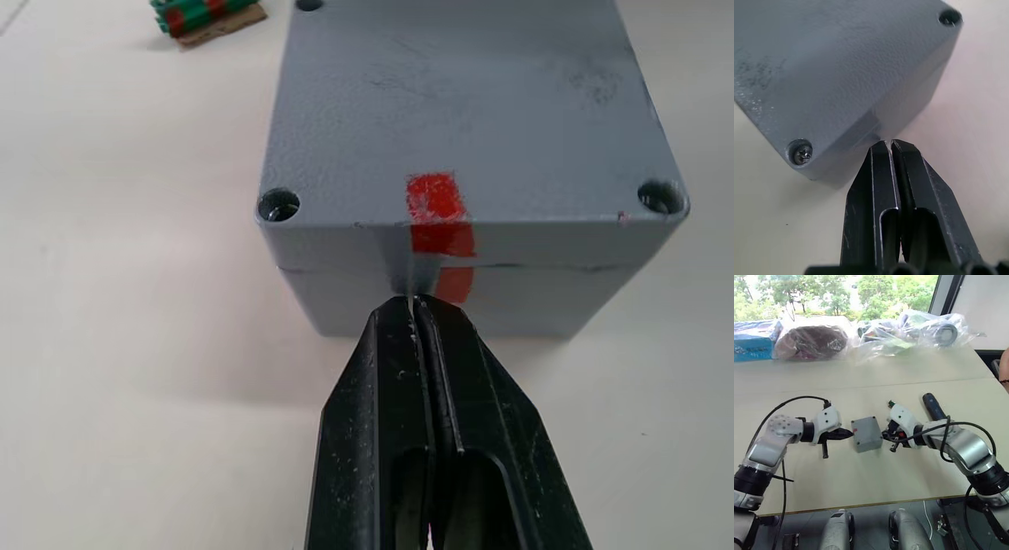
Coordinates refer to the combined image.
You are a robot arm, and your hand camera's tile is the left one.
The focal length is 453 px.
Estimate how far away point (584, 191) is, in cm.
7.8
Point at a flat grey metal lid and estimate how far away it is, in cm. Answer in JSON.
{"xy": [459, 115], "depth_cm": 8.9}
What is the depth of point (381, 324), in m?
0.085
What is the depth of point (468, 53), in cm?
9.6
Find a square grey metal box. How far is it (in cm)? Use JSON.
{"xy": [505, 301], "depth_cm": 10.4}
